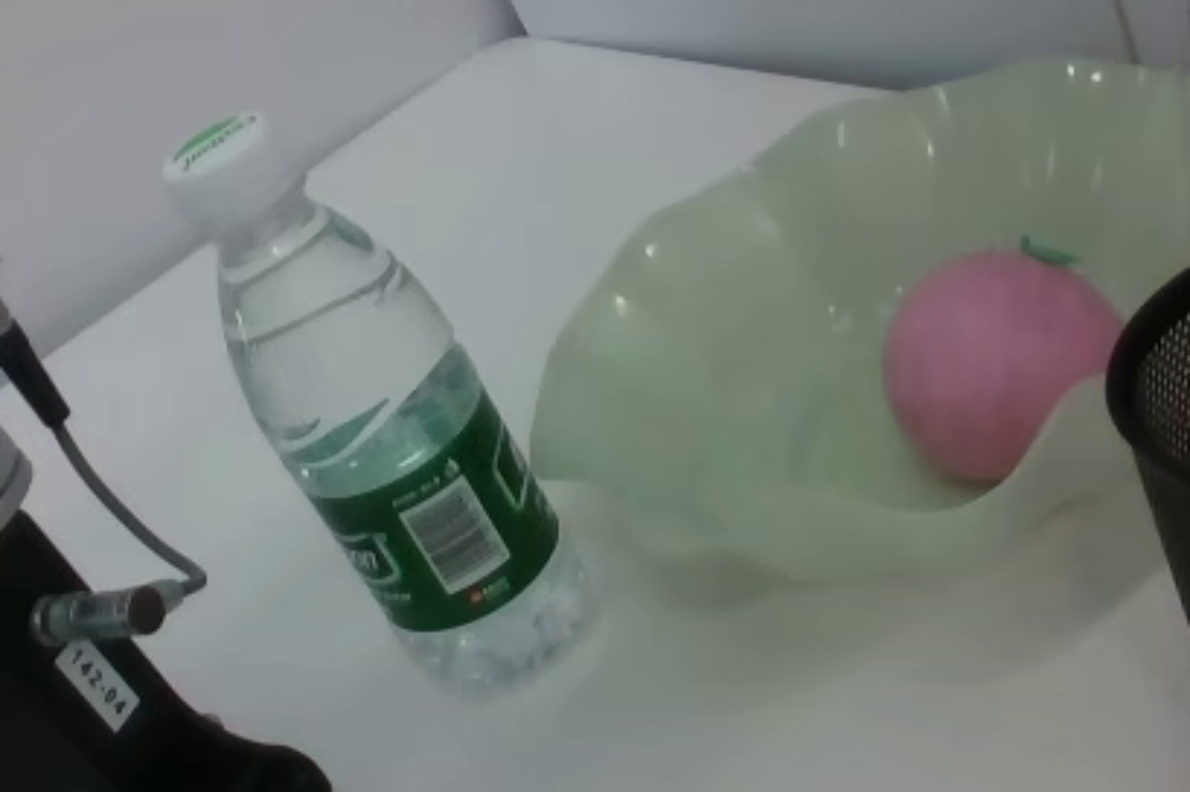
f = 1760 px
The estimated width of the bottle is 2 in.
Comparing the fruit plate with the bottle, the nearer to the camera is the bottle.
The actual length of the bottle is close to 7 in.
